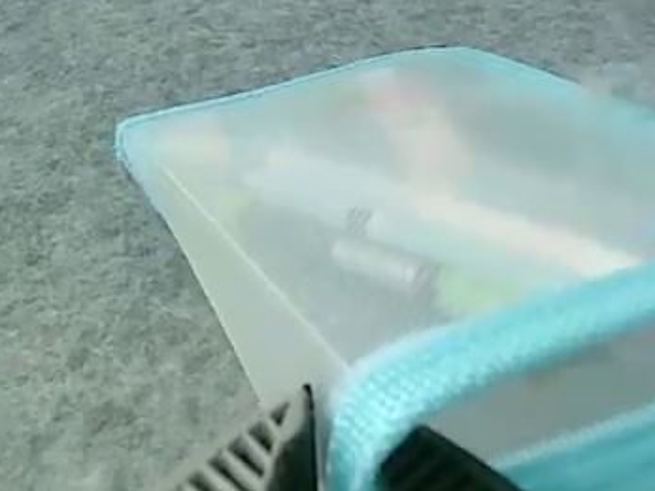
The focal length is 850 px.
**Question:** Which sits in front relative to the camera, the point at (193,87) or the point at (97,4)? Use a full sentence.
**Answer:** Depth-wise, of the point at (193,87) and the point at (97,4), the nearer is the point at (193,87).

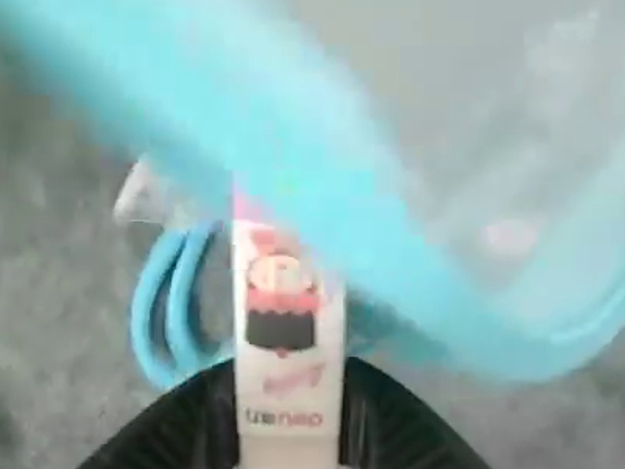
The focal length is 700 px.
**Question:** Which sits in front relative to the camera, the point at (454,412) or the point at (306,324)? Use a full sentence.
**Answer:** Depth-wise, of the point at (454,412) and the point at (306,324), the nearer is the point at (306,324).

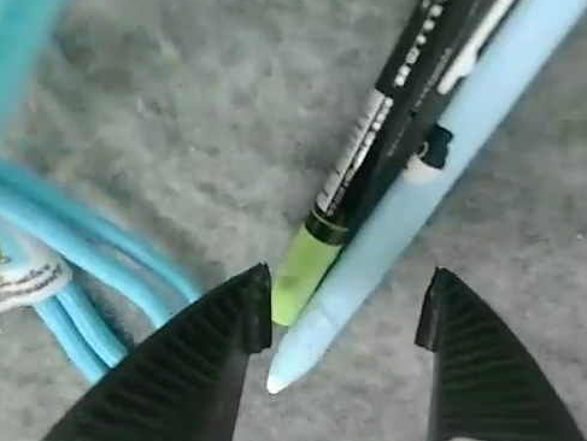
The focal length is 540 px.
**Question:** Which sits in front relative to the camera, the point at (502,228) or the point at (78,421)? Use a full sentence.
**Answer:** Depth-wise, of the point at (502,228) and the point at (78,421), the nearer is the point at (78,421).

